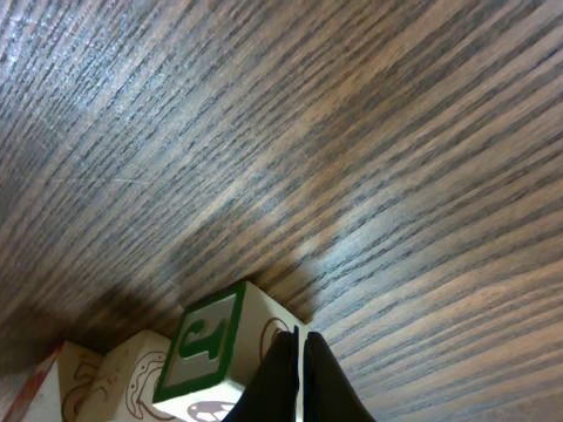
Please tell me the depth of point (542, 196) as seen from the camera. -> 8.1 cm
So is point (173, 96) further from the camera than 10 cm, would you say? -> nope
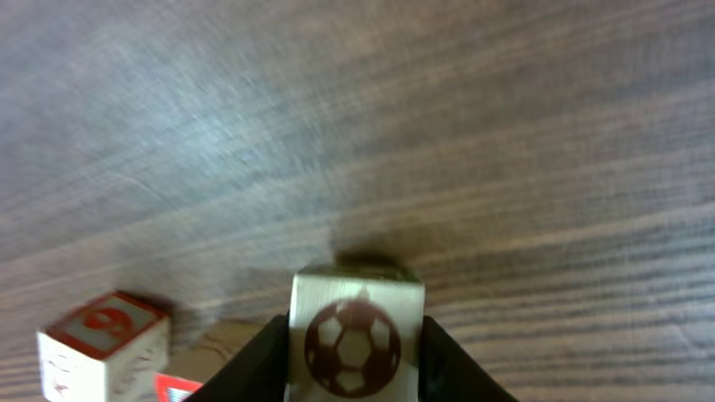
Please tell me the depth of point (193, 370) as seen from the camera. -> 11.1 cm
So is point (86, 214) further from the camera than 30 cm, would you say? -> nope
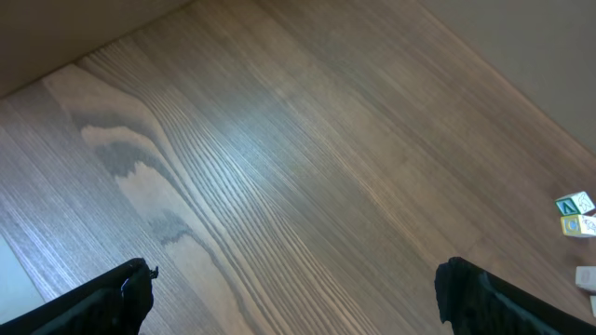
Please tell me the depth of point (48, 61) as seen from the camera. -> 45.6 cm
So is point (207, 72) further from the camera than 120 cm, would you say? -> nope
